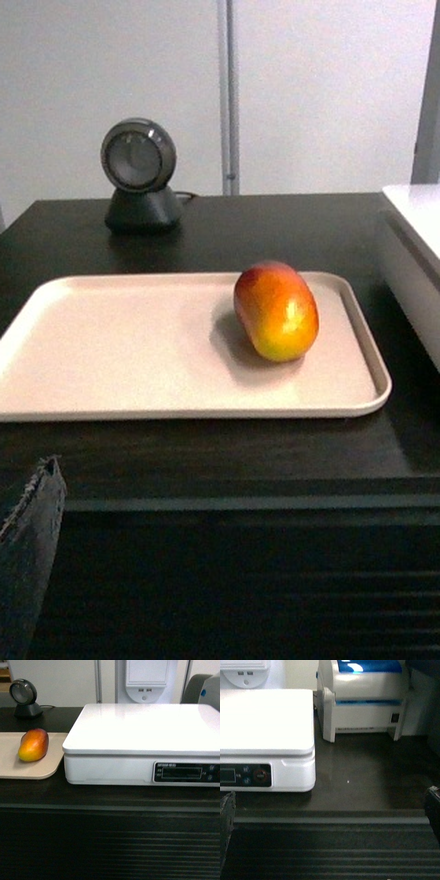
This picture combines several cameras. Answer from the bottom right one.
- fingertip plane to the white-and-blue printer at pixel 365,694: 37.1 cm.
- TCP lateral offset to the white-and-blue printer at pixel 365,694: Right 10.2 cm.
